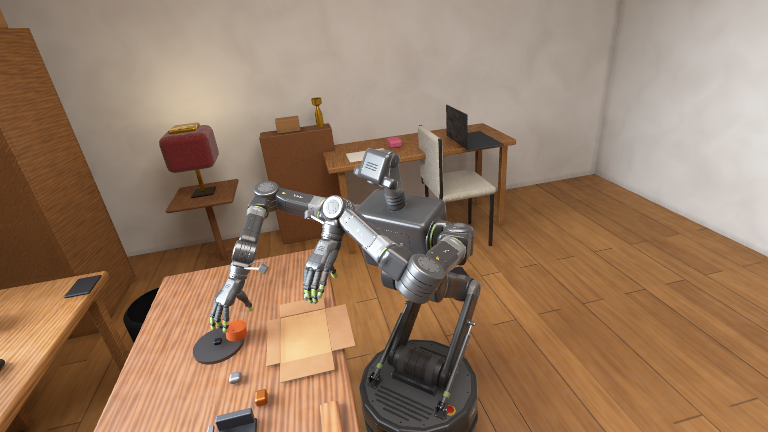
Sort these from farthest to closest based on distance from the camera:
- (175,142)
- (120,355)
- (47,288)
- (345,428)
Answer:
(175,142) → (120,355) → (47,288) → (345,428)

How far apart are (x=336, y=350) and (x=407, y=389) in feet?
2.096

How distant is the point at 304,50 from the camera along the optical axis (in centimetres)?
320.9

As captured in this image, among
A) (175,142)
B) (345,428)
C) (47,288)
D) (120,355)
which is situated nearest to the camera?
(345,428)

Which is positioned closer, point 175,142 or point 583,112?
point 175,142

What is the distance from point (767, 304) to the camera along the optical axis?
94.07 inches

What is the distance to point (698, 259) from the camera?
2.836 m

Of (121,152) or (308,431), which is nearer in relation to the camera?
(308,431)

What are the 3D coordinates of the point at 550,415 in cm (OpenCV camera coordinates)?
(76.5, 91.7, 187.3)

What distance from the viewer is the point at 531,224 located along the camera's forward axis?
347.9 cm

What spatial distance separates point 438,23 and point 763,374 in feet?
10.028

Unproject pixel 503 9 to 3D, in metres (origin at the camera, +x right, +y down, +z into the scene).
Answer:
(1.003, -1.733, 3.420)

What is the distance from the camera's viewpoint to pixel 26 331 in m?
1.535

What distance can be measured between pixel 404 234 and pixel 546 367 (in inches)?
52.38

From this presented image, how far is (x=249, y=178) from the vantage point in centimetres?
353.3

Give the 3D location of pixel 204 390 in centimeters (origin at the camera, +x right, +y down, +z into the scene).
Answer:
(-52.2, 50.8, 118.5)

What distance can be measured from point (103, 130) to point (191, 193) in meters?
0.844

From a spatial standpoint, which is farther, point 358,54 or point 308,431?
point 358,54

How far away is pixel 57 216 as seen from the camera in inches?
95.07

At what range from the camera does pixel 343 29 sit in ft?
10.528

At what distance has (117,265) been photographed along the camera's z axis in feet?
9.887

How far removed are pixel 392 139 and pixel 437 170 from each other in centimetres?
56.9

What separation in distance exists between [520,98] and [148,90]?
313.5cm
